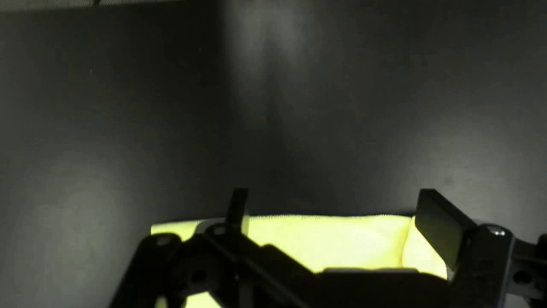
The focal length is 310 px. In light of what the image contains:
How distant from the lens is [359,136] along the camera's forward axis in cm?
39.4

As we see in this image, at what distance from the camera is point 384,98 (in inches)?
15.55

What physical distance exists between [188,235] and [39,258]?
0.645 feet

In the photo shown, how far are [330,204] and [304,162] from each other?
6.1cm

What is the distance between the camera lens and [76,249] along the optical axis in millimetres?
401

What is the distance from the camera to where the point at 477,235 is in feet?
0.370

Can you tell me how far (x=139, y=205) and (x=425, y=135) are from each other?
371mm

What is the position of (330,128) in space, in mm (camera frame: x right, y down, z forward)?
(71, -35, 396)

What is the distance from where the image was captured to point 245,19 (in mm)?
402

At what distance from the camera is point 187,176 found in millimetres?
400

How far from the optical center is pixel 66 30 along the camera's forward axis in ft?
1.340

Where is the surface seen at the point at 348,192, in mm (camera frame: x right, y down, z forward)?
(91, 46, 392)

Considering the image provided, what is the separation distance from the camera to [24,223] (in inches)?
15.91

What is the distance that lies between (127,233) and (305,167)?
0.241 m

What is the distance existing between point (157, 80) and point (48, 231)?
239 mm

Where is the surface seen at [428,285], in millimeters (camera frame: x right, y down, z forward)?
(44, 37, 90)

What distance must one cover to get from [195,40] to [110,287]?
0.333 meters

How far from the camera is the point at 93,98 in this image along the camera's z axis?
40.6 cm
